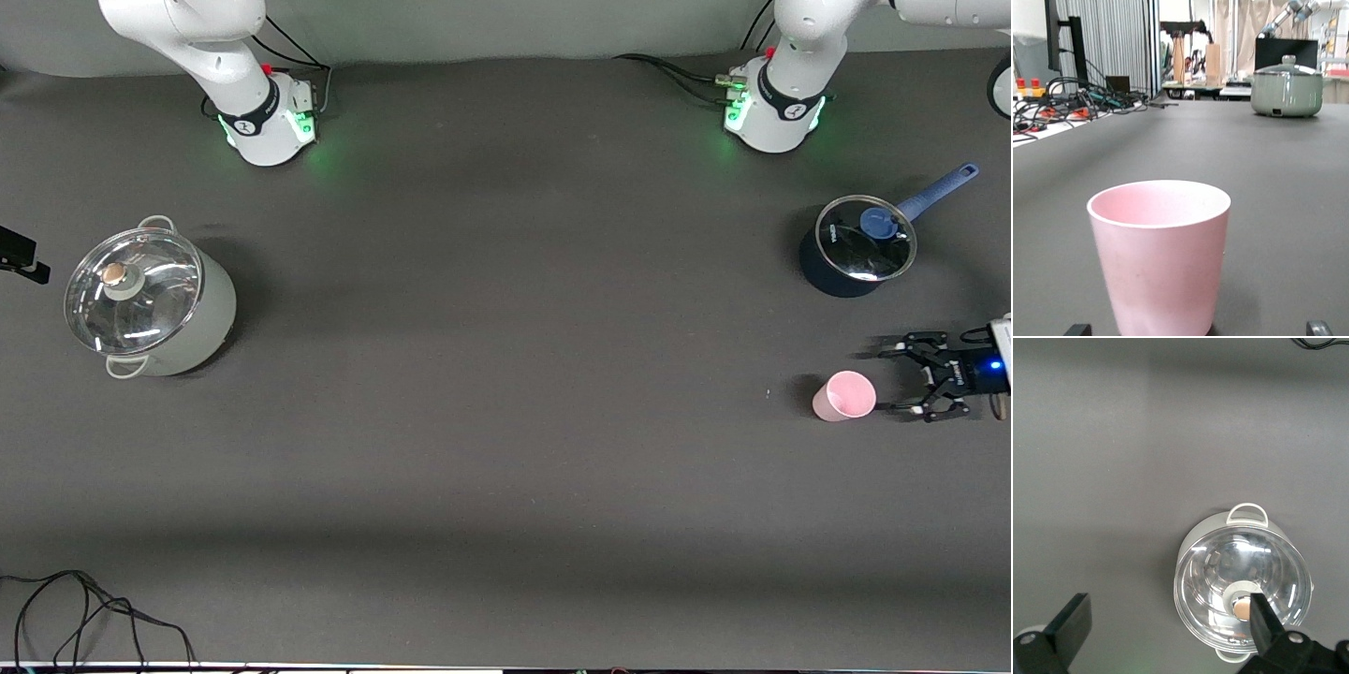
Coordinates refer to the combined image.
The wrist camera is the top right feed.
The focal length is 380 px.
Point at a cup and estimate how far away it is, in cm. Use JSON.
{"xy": [1160, 264], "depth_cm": 17.7}
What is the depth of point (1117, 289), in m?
0.19
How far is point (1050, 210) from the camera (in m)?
0.41
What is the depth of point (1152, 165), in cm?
60.8
